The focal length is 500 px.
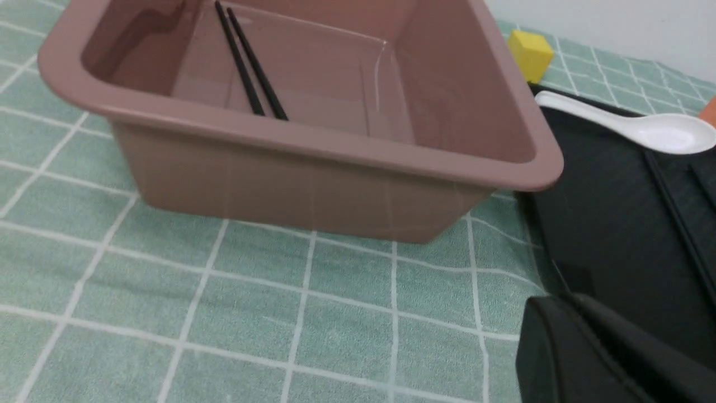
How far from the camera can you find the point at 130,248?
241 millimetres

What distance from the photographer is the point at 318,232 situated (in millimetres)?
283

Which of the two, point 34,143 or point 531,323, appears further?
point 34,143

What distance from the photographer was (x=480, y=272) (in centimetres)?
30.0

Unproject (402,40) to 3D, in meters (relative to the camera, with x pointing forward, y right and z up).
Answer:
(0.450, 0.037, 0.149)

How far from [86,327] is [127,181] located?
0.286ft

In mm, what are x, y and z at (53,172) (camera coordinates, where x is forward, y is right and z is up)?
(258, -156, 18)

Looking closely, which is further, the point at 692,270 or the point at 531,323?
the point at 692,270

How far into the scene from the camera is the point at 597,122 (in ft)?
1.500

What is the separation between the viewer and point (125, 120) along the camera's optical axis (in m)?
0.181

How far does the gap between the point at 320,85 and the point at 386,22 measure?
11.3cm

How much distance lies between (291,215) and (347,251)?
0.126 feet

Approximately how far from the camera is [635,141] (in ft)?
1.499

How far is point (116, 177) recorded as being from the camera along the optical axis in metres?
0.268

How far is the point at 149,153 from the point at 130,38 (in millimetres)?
77

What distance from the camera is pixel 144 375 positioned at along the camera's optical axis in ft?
0.667

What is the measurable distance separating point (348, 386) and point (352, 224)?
85 mm

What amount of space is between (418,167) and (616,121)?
1.087 ft

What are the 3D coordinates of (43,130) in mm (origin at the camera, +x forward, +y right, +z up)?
(276, -172, 42)

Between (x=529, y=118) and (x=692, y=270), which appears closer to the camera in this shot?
(x=529, y=118)

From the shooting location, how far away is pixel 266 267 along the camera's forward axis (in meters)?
0.256

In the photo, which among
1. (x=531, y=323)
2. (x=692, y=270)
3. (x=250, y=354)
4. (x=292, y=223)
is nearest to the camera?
(x=531, y=323)

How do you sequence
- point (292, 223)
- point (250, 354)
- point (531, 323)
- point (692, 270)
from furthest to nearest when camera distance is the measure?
point (692, 270)
point (292, 223)
point (250, 354)
point (531, 323)
